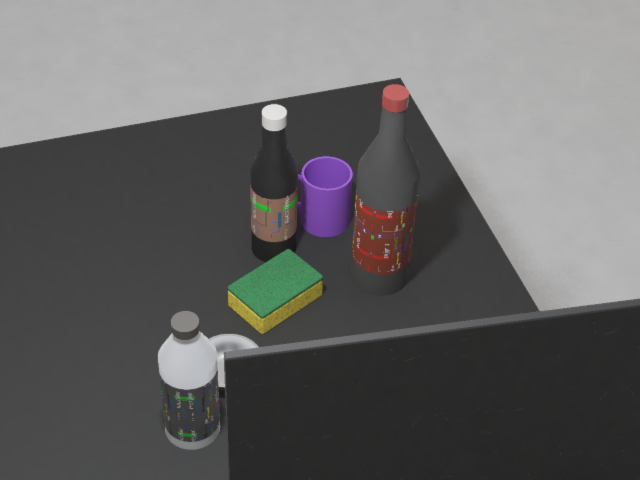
The distance from the camera to the sponge located at (275, 290) is 1.54 m.
The estimated distance from the sponge located at (275, 290) to the bottle located at (386, 202) is 0.19 m.
distance from the mug located at (322, 203) to the point at (392, 235) is roughly 0.14 m
Of the point at (237, 147) and the bottle located at (386, 202), the camera is farther from the point at (237, 147).
